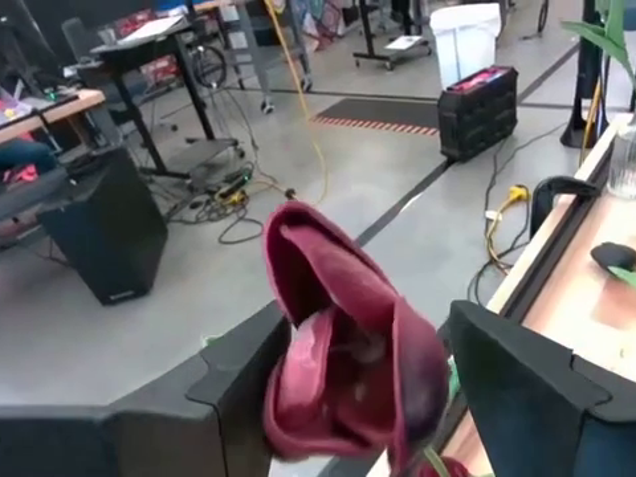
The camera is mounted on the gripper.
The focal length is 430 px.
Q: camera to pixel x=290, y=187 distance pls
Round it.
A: About 2.7 m.
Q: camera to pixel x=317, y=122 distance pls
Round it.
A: About 3.4 m.
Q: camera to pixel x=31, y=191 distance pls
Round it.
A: About 2.1 m.
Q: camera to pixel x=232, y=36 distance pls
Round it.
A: About 4.4 m.
